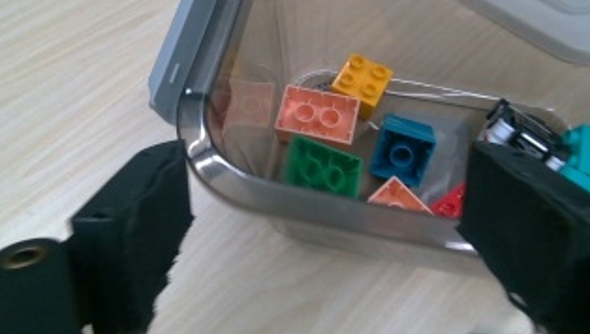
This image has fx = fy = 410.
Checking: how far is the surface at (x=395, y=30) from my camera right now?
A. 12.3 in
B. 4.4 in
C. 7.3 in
A.
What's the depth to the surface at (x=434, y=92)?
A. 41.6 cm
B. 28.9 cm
B.
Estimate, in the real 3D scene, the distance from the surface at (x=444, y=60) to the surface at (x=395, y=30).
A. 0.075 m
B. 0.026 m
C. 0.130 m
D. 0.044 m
D.
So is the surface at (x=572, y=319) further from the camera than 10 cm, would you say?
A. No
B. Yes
A.
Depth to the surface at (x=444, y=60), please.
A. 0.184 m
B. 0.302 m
B.
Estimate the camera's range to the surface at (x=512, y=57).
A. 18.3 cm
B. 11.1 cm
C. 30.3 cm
C.
